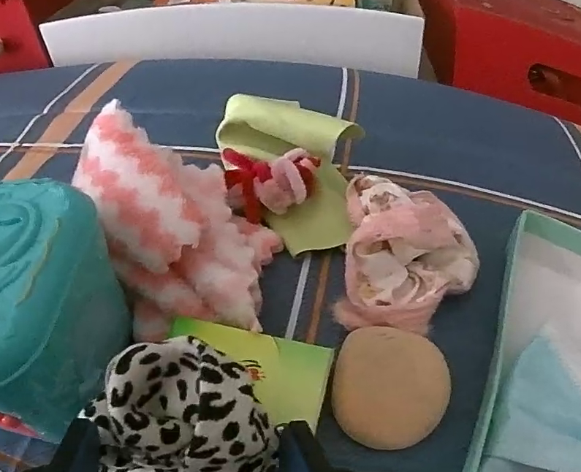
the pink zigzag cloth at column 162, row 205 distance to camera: 16.8 cm
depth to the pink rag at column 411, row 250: 18.7 cm
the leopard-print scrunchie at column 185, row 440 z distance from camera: 10.5 cm
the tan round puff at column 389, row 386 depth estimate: 16.3 cm
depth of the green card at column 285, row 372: 15.5 cm
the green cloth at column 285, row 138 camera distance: 24.0 cm
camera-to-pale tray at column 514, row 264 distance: 18.6 cm
